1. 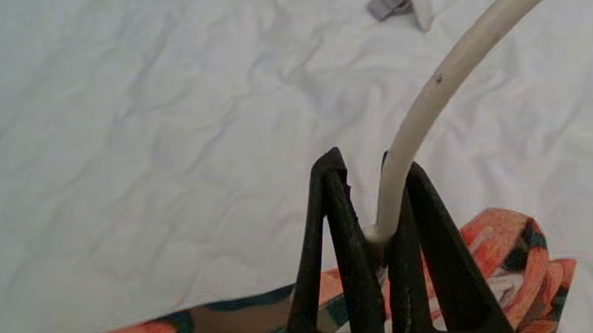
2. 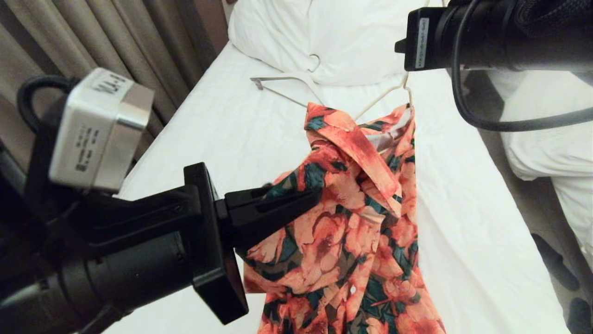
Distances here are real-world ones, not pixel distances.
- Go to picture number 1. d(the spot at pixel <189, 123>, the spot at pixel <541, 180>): 0.395 m
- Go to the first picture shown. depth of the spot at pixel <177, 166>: 0.608 m
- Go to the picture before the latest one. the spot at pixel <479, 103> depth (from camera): 0.579 m
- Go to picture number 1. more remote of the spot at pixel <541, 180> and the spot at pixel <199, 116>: the spot at pixel <199, 116>
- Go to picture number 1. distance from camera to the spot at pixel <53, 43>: 0.713 m
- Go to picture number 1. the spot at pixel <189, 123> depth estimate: 0.631 m
